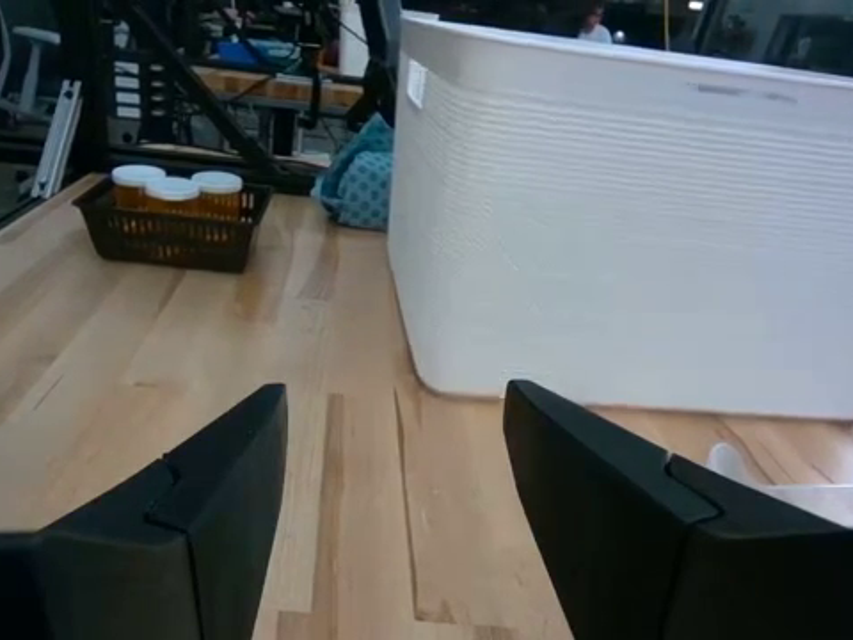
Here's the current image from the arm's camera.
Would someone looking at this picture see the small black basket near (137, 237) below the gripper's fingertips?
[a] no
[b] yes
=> [a] no
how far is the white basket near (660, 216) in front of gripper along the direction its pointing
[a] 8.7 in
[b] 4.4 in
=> [a] 8.7 in
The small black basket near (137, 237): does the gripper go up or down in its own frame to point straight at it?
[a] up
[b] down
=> [b] down
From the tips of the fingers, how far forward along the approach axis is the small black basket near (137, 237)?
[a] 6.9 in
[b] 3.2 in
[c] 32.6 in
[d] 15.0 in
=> [d] 15.0 in
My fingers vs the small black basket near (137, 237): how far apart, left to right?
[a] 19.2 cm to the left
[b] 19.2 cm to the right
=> [a] 19.2 cm to the left
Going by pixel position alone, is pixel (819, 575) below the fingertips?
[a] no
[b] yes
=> [b] yes
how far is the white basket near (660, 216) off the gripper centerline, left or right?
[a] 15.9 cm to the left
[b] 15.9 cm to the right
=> [b] 15.9 cm to the right
